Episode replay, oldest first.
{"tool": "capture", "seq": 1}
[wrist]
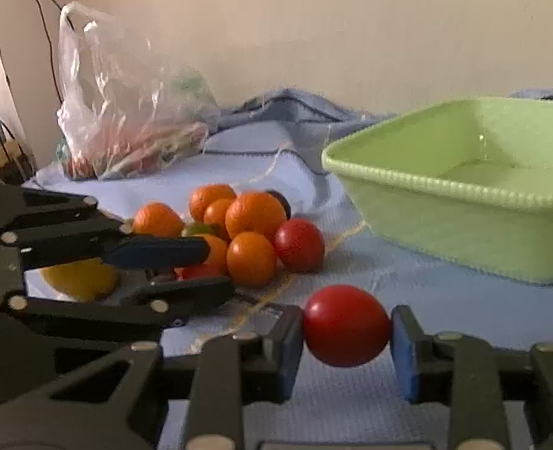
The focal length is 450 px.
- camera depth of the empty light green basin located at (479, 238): 19.6 cm
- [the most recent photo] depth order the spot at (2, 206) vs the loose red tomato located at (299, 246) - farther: the loose red tomato located at (299, 246)
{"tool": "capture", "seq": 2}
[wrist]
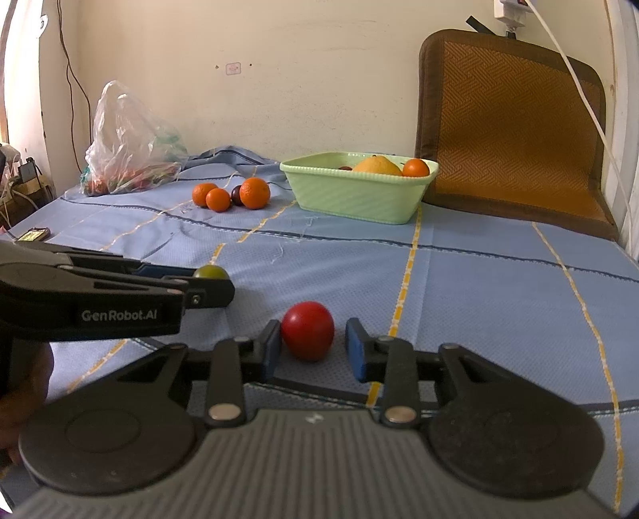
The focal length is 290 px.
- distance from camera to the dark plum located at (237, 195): 36.2 cm
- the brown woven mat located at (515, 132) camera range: 37.5 cm
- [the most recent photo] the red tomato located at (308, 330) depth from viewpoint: 13.1 cm
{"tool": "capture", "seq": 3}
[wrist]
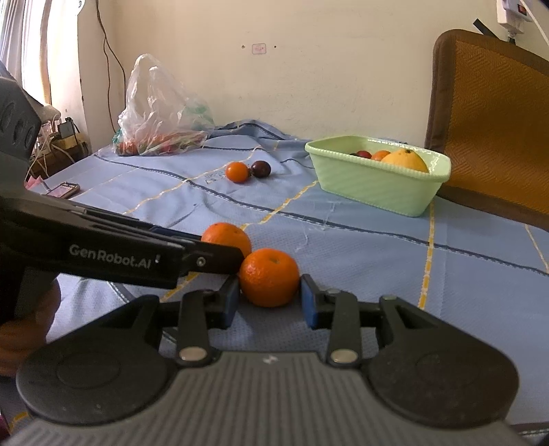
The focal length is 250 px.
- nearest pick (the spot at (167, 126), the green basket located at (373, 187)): the green basket located at (373, 187)
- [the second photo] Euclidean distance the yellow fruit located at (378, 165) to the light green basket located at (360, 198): 4.1 cm
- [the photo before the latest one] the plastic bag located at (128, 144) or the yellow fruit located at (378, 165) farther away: the plastic bag
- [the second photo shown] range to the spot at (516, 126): 36.9 cm
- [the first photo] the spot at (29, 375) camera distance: 13.5 cm
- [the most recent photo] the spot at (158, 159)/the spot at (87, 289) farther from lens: the spot at (158, 159)
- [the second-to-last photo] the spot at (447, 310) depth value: 18.2 cm
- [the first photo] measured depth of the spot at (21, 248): 18.5 cm
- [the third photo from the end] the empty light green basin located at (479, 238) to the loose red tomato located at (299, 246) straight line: 9.7 cm
